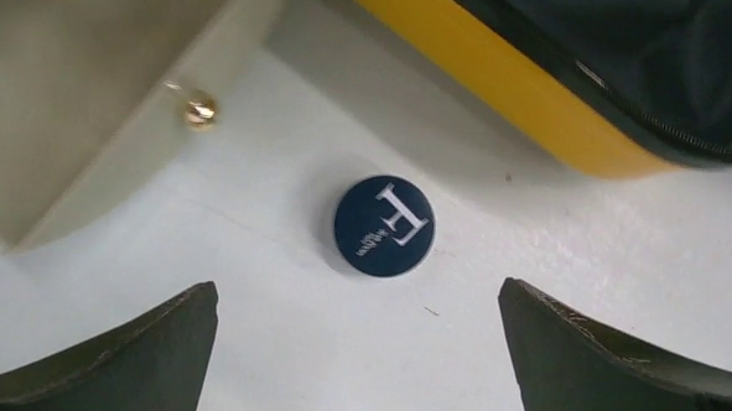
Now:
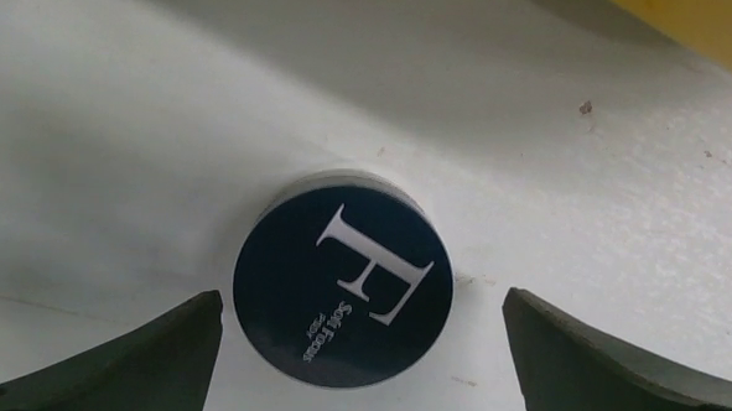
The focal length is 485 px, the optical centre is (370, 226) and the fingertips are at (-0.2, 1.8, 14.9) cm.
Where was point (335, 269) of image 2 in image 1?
[382, 212]
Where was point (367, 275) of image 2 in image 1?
[397, 219]
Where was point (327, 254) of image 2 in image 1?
[380, 204]
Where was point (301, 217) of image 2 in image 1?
[373, 185]
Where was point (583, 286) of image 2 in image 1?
[501, 268]
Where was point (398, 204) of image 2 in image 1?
[416, 190]
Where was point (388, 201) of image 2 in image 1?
[412, 187]
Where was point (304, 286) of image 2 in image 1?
[367, 218]
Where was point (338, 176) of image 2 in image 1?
[391, 175]
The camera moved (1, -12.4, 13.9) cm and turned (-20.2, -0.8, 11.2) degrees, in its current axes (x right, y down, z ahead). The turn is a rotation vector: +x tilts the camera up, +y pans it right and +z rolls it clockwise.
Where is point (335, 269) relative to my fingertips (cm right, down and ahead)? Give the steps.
Same point in image 1: (382, 212)
Lens distortion: small
Without the rotation = (382, 212) rotated by (20.2, 0.8, -11.2) degrees = (369, 30)
Shift in y = 30 - 269 = -239 px
Pixels from centre = 30 - 226 = -196 px
Depth = (focal length * move down - pixels from centre * move ahead) / shift = (485 * (-12.4) - (-196) * 13.9) / (-239) = (-6014 - (-2724.4)) / (-239) = -3289.6 / (-239) = 13.8 cm
Right of the camera = (x - centre x) * depth / focal length = (335 - 370) * 13.8 / 485 = -1.0 cm
Down from the camera = (y - centre y) * depth / focal length = (269 - 226) * 13.8 / 485 = 1.2 cm
From the fingertips = (right, down, depth) - fingertips = (-1.0, 1.2, 13.8) - (-0.2, 1.8, 14.9) = (-0.8, -0.6, -1.1) cm
Is that point where the fingertips would close? maybe
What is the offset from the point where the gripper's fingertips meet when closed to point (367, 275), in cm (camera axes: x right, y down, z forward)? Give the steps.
Same point in image 1: (397, 219)
Lens distortion: small
Without the rotation = (397, 219) rotated by (20.2, 0.8, -11.2) degrees = (386, 34)
Shift in y = 34 - 275 = -241 px
Pixels from centre = 34 - 226 = -192 px
Depth = (focal length * move down - pixels from centre * move ahead) / shift = (485 * (-12.4) - (-192) * 13.9) / (-241) = (-6014 - (-2668.8)) / (-241) = -3345.2 / (-241) = 13.9 cm
Right of the camera = (x - centre x) * depth / focal length = (367 - 370) * 13.9 / 485 = -0.1 cm
Down from the camera = (y - centre y) * depth / focal length = (275 - 226) * 13.9 / 485 = 1.4 cm
From the fingertips = (right, down, depth) - fingertips = (-0.1, 1.4, 13.9) - (-0.2, 1.8, 14.9) = (0.1, -0.4, -1.0) cm
Is that point where the fingertips would close? maybe
